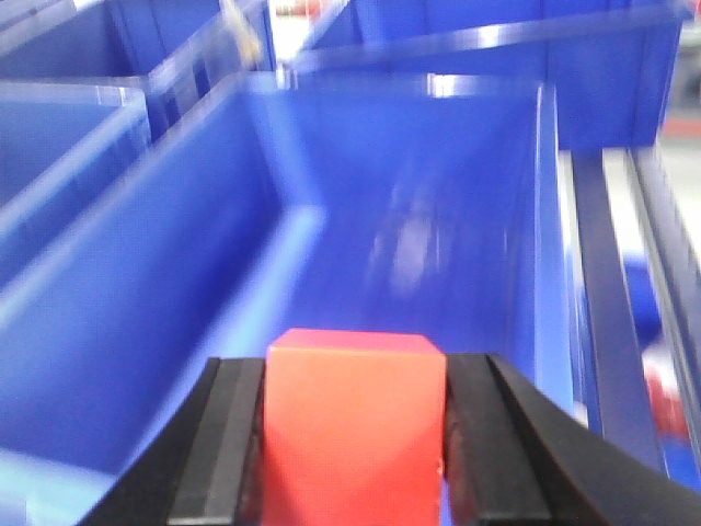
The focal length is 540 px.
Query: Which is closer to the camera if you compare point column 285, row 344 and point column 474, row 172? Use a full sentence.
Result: Between point column 474, row 172 and point column 285, row 344, the nearer to the camera turns out to be point column 285, row 344.
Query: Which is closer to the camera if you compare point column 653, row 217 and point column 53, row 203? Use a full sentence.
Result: Between point column 53, row 203 and point column 653, row 217, the nearer to the camera turns out to be point column 53, row 203.
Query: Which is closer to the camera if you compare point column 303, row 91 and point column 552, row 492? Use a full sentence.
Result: Between point column 552, row 492 and point column 303, row 91, the nearer to the camera turns out to be point column 552, row 492.
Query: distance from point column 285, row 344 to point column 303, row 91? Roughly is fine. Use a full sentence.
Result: The straight-line distance between point column 285, row 344 and point column 303, row 91 is 53 centimeters.
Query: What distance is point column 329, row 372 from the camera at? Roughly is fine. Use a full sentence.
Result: The camera is separated from point column 329, row 372 by 10 centimeters.
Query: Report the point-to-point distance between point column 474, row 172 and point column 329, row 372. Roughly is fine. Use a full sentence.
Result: distance from point column 474, row 172 to point column 329, row 372 is roughly 53 centimeters
